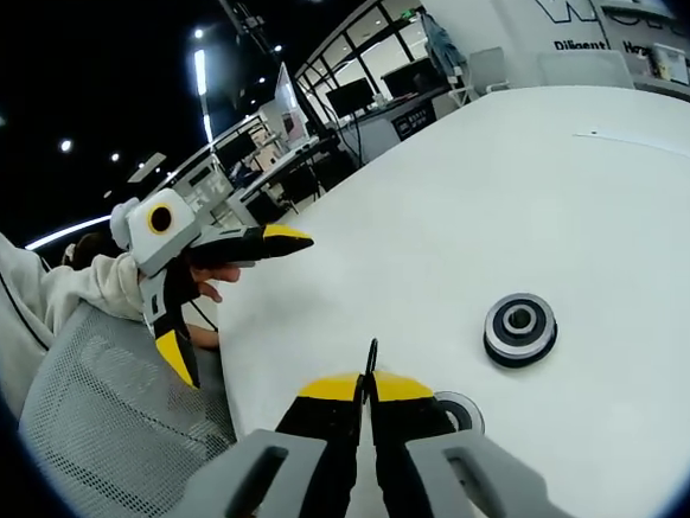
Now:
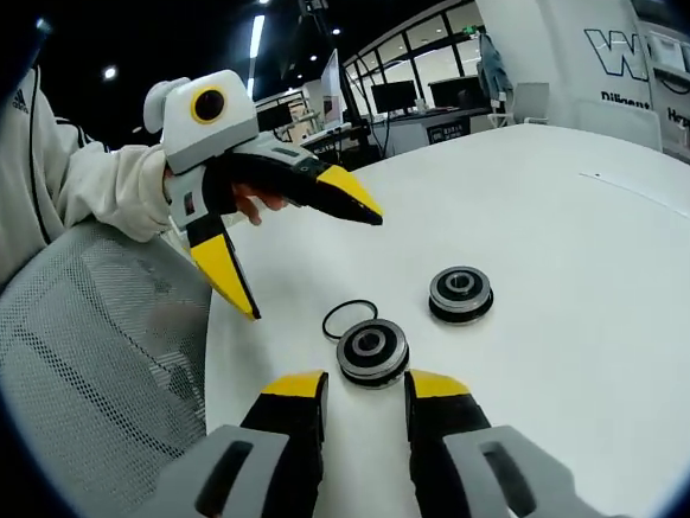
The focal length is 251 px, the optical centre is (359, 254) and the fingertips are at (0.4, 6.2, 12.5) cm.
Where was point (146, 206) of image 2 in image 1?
[128, 299]
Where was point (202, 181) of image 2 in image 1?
[163, 284]
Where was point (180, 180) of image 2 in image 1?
[150, 283]
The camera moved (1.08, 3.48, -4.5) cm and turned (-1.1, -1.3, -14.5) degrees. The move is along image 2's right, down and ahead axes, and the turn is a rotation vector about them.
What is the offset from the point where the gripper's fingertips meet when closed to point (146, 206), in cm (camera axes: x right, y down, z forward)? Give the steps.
Match in image 1: (128, 299)
Lens distortion: too large to triangulate
Depth: about 18.1 cm
Right of the camera: about -21.4 cm
Down from the camera: about -4.8 cm
Offset = (right, down, depth) - fingertips = (-21.4, -4.8, 18.1) - (0.4, 6.2, 12.5) = (-21.8, -11.0, 5.6) cm
Between the fingers? no
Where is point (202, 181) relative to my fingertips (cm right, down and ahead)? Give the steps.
Match in image 1: (163, 284)
Lens distortion: too large to triangulate
Depth: about 13.9 cm
Right of the camera: about -10.5 cm
Down from the camera: about -4.8 cm
Offset = (right, down, depth) - fingertips = (-10.5, -4.8, 13.9) - (0.4, 6.2, 12.5) = (-10.9, -11.0, 1.4) cm
Between the fingers? no
